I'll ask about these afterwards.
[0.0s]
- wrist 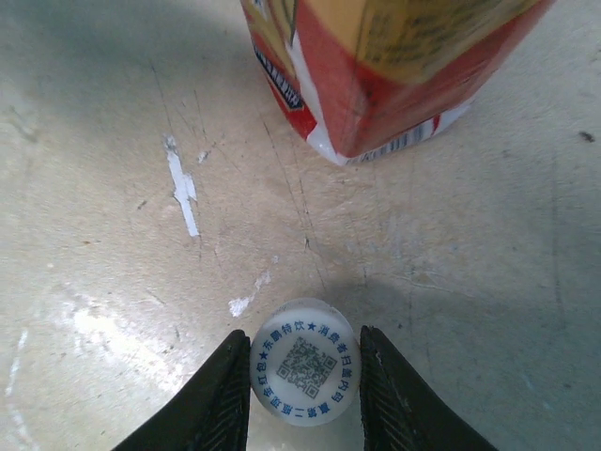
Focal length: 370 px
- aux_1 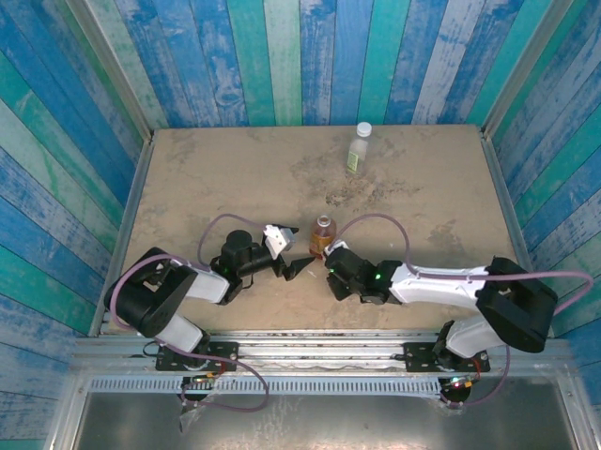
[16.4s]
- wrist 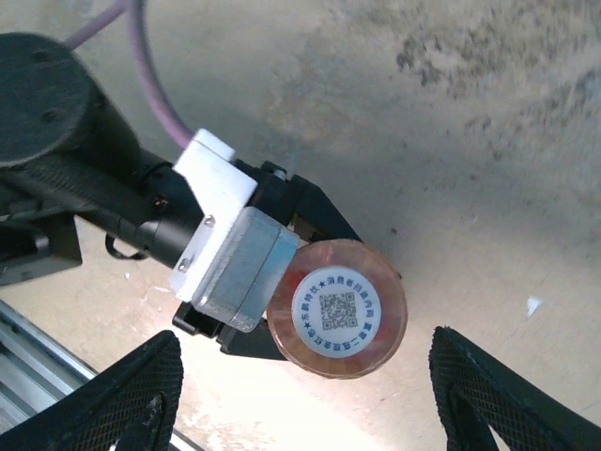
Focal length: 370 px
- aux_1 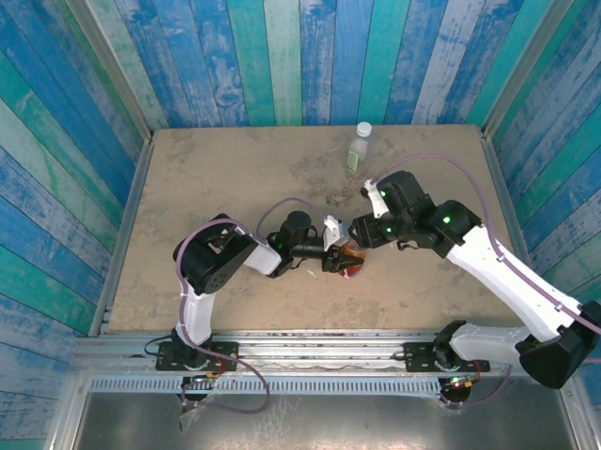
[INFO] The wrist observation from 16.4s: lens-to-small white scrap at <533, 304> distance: 28 centimetres
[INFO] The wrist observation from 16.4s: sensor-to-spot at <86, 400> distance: 6 centimetres
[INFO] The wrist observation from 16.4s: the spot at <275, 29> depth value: 36 centimetres
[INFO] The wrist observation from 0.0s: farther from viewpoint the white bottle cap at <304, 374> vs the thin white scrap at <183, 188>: The thin white scrap
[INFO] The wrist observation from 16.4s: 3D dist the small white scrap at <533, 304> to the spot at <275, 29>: 33 centimetres
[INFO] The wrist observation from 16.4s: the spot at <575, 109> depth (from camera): 29 centimetres
